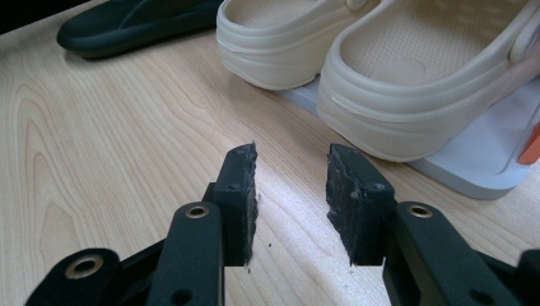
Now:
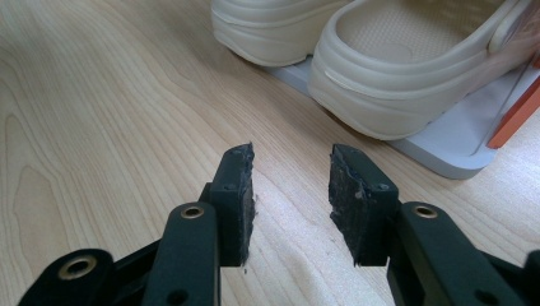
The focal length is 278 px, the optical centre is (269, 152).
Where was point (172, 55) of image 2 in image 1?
[184, 84]
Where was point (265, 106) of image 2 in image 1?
[276, 130]
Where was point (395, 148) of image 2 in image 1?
[414, 168]
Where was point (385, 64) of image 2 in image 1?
[393, 87]
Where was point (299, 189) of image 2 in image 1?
[313, 217]
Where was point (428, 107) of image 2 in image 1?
[445, 126]
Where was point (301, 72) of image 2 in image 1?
[310, 92]
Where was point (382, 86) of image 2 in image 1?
[392, 109]
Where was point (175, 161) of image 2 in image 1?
[188, 192]
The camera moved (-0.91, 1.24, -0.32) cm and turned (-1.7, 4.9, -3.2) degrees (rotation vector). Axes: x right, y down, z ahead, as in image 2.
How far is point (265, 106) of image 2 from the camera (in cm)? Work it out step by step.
In image 1: (276, 130)
Lens distortion: small
Without the rotation = (276, 130) rotated by (1.7, -4.9, 3.2) degrees = (254, 121)
Shift in y = 121 - 106 = 15 px
Pixels from centre = 121 - 152 = -31 px
Depth = (focal length · move down - pixels from centre · move ahead) / shift = (278 · 1.24 - (-31) · (-0.32)) / 15 = (344.72 - 9.92) / 15 = 334.8 / 15 = 22.3 cm
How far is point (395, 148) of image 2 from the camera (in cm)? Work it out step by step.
In image 1: (414, 168)
Lens distortion: small
Without the rotation = (414, 168) rotated by (1.7, -4.9, 3.2) degrees = (384, 166)
Shift in y = 166 - 148 = 18 px
Pixels from centre = 166 - 152 = 14 px
Depth = (focal length · move down - pixels from centre · move ahead) / shift = (278 · 1.24 - 14 · (-0.32)) / 18 = (344.72 - (-4.48)) / 18 = 349.2 / 18 = 19.4 cm
